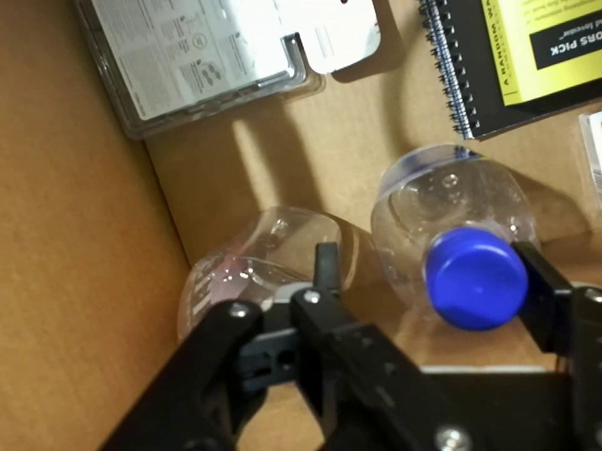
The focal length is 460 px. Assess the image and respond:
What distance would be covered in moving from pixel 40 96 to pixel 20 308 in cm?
11.5

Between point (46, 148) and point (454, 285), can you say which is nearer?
point (454, 285)

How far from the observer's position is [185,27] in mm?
282

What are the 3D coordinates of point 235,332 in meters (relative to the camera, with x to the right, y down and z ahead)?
(-0.015, 0.025, 0.109)

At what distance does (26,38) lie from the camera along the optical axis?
25.6cm

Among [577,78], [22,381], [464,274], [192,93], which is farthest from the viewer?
[192,93]

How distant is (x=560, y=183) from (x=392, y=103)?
0.119m

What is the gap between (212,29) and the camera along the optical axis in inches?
11.01

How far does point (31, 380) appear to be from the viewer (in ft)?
0.645

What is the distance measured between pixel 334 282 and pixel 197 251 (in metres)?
0.216

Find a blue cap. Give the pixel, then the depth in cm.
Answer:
(475,279), 13.2 cm

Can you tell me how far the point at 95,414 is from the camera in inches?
8.77

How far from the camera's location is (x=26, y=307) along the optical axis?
20.6cm

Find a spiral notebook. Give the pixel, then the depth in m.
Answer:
[453, 75], 0.269 m

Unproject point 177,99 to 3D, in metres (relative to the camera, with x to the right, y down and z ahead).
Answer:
(-0.076, -0.078, 0.294)

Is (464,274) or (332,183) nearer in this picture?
(464,274)

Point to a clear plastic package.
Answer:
[202,62]

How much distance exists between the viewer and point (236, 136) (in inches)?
12.23

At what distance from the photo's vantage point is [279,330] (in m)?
0.118

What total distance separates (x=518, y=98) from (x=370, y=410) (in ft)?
0.745
